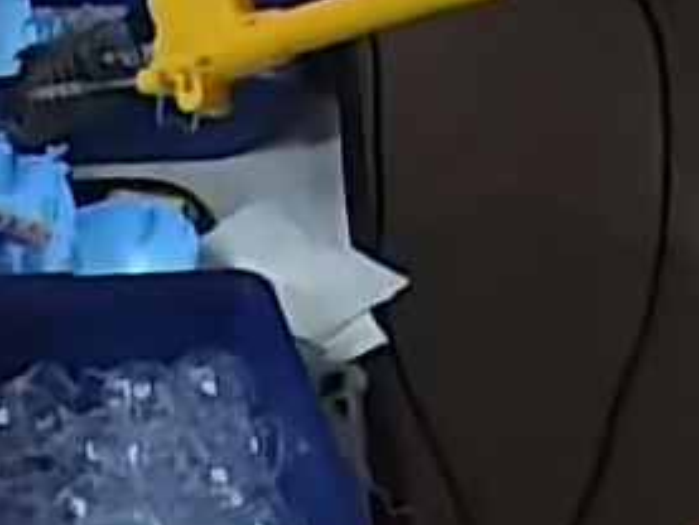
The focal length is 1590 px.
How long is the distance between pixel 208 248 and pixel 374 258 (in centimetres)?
6.6

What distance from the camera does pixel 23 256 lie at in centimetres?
60.1

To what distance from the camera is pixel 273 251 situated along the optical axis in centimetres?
63.7

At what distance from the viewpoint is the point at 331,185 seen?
68.8 centimetres

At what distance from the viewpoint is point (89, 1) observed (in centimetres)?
75.9

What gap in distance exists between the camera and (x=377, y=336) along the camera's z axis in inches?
22.88

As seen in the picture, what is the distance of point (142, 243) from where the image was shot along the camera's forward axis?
60.6 centimetres

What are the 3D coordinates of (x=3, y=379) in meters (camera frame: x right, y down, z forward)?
(-0.114, 0.039, 0.520)

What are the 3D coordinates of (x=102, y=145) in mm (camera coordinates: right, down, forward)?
(-110, -52, 702)

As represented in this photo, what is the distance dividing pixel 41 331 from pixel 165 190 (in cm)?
16.7

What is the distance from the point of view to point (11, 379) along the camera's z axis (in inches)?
20.49

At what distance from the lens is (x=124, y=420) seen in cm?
51.2

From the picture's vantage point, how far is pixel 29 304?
0.523 meters

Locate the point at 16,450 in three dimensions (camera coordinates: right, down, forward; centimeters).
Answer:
(-10.6, 6.0, 50.3)
